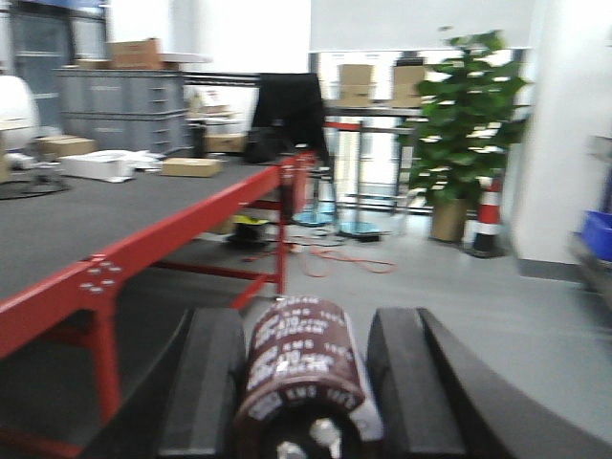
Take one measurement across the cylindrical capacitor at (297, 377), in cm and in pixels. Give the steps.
Physical size ≈ 2.3 cm
Edges: (247, 377), (366, 377)
Size in the image = 366 - 247 = 119 px
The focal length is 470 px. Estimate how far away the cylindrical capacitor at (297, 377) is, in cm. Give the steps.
Depth = focal length · physical size / size in the image = 470 · 2.3 / 119 = 9.1 cm
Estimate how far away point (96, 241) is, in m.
1.216
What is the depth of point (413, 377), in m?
0.088
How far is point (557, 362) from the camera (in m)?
2.009
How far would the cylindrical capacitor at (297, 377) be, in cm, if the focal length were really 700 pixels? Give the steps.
Depth = focal length · physical size / size in the image = 700 · 2.3 / 119 = 13.5 cm
